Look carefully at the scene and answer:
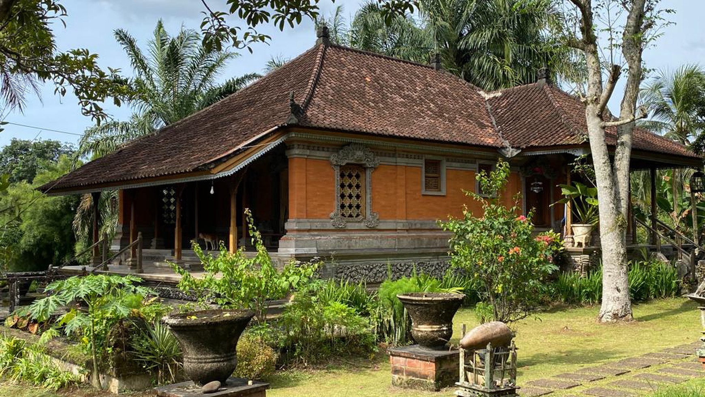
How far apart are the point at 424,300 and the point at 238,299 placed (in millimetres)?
2408

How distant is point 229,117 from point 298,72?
86.5 inches

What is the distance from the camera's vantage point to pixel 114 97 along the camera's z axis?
8688 mm

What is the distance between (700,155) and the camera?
65.6 feet

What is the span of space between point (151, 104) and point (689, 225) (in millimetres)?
21286

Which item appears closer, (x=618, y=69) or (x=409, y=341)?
(x=409, y=341)

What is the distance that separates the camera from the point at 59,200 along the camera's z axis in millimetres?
28984

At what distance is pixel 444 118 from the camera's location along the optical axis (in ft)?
58.3

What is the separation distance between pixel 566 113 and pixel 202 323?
14684mm

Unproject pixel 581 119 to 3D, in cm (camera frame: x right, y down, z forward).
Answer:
(638, -222, 1853)

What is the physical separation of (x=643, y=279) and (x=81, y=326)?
13144 millimetres

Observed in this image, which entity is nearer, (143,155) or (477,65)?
(143,155)

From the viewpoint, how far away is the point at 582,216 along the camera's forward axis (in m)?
16.9

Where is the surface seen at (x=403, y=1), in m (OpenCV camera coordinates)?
(0.46, -1.79, 6.03)

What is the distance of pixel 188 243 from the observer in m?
19.3

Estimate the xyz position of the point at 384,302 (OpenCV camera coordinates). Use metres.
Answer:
(0.48, 1.58, 10.09)

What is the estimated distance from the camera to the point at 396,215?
15891 mm

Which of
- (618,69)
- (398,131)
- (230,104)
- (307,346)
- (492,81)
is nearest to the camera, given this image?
(307,346)

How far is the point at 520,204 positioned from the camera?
18203 millimetres

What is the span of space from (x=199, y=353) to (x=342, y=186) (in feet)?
30.0

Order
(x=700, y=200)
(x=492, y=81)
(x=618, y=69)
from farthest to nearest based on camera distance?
1. (x=492, y=81)
2. (x=700, y=200)
3. (x=618, y=69)

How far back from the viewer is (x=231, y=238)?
14.0 meters

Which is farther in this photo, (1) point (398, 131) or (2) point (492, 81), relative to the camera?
(2) point (492, 81)
